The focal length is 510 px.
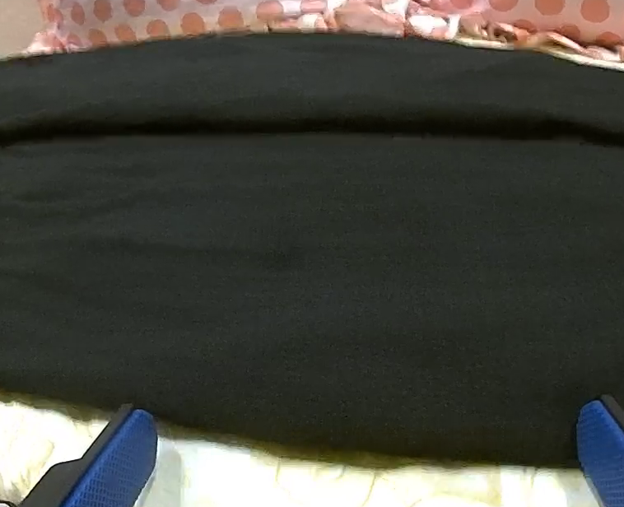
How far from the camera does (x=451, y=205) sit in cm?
18.5

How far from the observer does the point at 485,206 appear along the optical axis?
0.18 meters

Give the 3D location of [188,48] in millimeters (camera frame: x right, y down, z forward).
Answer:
(-94, -151, 349)

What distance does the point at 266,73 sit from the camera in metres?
0.28

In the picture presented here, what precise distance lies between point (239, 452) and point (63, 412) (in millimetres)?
56

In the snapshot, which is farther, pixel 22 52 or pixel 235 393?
pixel 22 52

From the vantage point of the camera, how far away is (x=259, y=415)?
12.1 centimetres

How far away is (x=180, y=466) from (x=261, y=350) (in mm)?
38

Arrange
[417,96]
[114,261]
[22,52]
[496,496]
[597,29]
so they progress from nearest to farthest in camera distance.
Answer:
[496,496], [114,261], [417,96], [597,29], [22,52]

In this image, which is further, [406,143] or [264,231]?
[406,143]

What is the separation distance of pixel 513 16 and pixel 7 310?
46.6 cm

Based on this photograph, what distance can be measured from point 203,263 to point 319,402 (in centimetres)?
7.3

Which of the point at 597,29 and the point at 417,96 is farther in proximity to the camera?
the point at 597,29

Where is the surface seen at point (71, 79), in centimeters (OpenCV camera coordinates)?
(-18.2, -12.9, 33.5)

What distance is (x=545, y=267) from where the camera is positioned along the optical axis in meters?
0.15

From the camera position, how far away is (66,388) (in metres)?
0.13

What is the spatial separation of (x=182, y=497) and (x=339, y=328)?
0.204 feet

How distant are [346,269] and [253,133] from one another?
0.403 feet

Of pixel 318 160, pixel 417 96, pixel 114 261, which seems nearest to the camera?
pixel 114 261

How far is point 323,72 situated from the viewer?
10.93 inches

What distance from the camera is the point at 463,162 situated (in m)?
0.21

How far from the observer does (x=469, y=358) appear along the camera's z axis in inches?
4.99

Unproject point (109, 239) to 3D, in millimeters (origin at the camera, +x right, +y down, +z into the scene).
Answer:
(-79, -5, 188)
